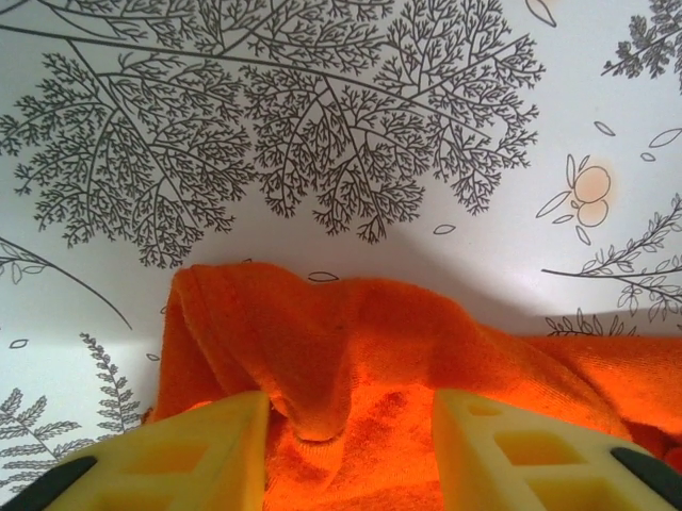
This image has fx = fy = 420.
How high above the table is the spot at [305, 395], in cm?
2
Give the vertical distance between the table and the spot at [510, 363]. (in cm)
2
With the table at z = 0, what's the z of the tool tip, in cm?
2
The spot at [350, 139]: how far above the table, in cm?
0
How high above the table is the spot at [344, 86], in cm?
0
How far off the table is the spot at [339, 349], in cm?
2
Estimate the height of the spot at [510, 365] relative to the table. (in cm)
2
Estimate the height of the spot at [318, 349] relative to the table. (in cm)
2
